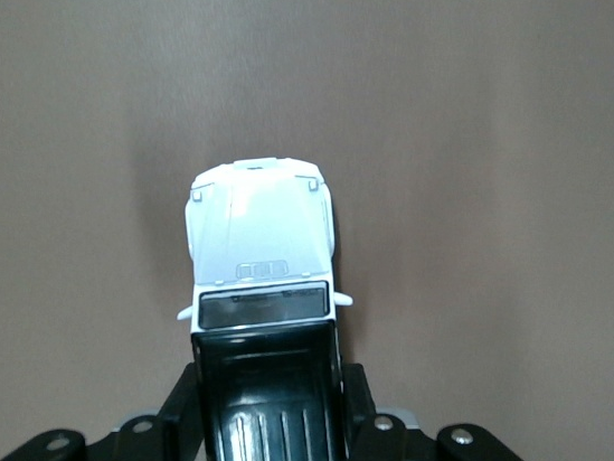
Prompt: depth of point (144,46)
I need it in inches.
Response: 6.5

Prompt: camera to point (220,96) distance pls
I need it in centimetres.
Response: 16.8

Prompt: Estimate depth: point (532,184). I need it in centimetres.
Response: 17.6

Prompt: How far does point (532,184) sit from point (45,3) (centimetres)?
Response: 20.5

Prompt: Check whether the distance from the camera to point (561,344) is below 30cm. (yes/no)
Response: Yes.

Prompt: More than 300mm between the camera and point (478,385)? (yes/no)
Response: No.

